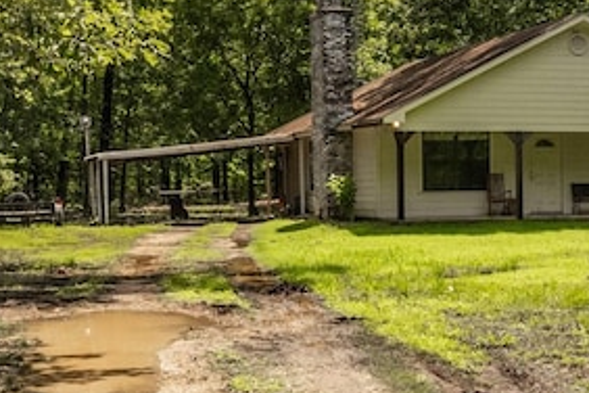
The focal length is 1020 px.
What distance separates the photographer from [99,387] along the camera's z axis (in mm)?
7881

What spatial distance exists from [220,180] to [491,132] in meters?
36.6

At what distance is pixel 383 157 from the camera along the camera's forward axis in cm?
2585

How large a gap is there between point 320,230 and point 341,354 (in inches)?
594

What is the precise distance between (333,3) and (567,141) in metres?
7.40

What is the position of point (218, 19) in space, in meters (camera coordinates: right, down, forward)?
(-3.11, -7.23, 41.75)

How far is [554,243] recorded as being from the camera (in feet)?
61.3

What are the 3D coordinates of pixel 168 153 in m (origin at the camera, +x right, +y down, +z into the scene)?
(-3.82, -1.32, 31.30)

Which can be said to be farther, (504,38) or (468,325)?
(504,38)

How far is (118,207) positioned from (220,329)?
1367 inches

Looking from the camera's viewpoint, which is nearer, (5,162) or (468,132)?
(468,132)

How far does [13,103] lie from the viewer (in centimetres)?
3924

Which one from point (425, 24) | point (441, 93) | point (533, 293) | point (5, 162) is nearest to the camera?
point (533, 293)

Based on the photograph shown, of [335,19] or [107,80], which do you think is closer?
[335,19]

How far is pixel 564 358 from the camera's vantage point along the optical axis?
26.6ft

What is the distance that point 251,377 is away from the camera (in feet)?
25.8

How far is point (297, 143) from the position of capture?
1296 inches

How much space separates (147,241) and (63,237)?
291 cm

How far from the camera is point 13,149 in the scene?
129ft

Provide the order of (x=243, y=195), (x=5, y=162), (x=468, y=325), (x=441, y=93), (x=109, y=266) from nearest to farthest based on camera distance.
(x=468, y=325), (x=109, y=266), (x=441, y=93), (x=5, y=162), (x=243, y=195)

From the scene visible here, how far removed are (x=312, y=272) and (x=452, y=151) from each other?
39.6 feet

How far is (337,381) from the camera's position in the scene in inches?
302

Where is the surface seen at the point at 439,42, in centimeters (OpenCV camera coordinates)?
(540, -572, 3759)
